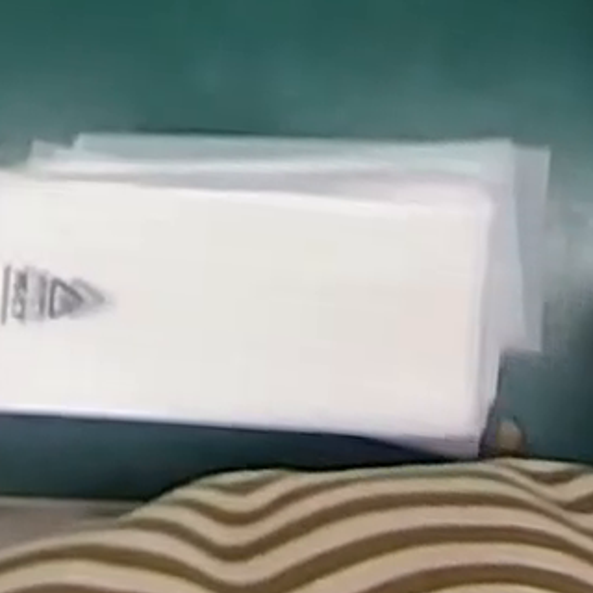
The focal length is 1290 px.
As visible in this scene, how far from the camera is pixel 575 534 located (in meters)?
0.329

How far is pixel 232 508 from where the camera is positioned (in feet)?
1.133

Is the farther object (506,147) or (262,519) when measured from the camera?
(506,147)

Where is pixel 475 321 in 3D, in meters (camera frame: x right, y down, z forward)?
(0.057, 0.008, 0.417)

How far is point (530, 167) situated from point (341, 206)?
6.8 centimetres

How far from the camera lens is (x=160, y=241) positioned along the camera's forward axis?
412 millimetres

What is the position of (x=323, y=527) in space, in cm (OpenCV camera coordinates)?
(0.7, 6.0, 33.7)

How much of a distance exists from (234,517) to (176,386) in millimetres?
80

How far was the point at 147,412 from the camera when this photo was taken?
16.16 inches

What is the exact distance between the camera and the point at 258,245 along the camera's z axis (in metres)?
0.416

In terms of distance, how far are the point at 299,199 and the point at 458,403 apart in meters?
0.084

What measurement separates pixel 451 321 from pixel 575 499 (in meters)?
0.084

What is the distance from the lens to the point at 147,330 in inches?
16.18

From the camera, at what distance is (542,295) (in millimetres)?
440

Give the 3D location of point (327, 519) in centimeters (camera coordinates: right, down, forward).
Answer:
(0.8, 5.9, 34.0)

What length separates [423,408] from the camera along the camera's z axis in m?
0.417

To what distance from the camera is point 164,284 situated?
1.350 ft

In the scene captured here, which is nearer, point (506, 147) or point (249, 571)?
point (249, 571)

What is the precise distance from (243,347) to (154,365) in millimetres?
29

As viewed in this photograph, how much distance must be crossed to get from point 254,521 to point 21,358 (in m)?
0.104
